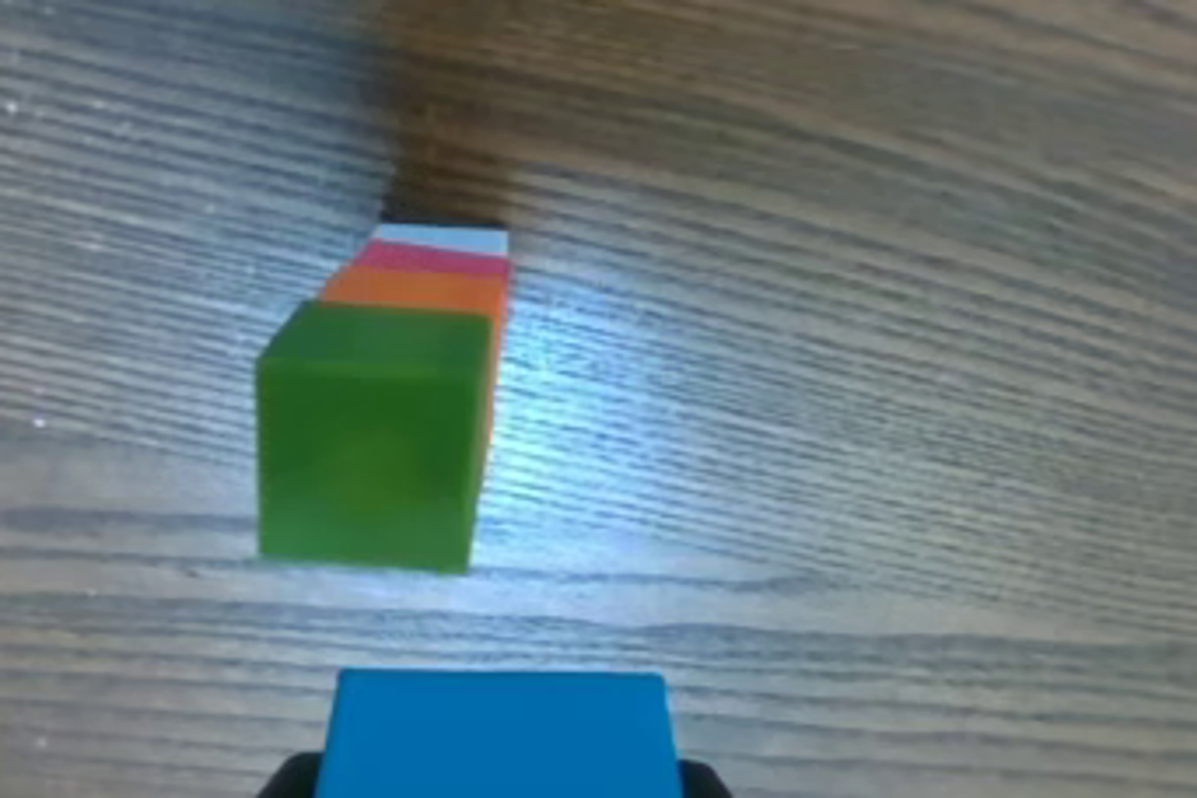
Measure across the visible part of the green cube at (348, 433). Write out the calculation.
True size ≈ 2.6 cm
Opposite edges: (256, 427), (483, 444)
Apparent size = √((483 − 256)² + (444 − 427)²) = 228 px
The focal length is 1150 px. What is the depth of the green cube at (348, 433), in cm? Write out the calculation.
Distance = focal length × true size ÷ apparent size = 1150 × 2.6 ÷ 228 = 13.1 cm
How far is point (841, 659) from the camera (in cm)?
25.7
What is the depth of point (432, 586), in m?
0.255
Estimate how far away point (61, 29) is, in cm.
21.5
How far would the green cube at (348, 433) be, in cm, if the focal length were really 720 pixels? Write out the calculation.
Distance = focal length × true size ÷ apparent size = 720 × 2.6 ÷ 228 = 8.2 cm
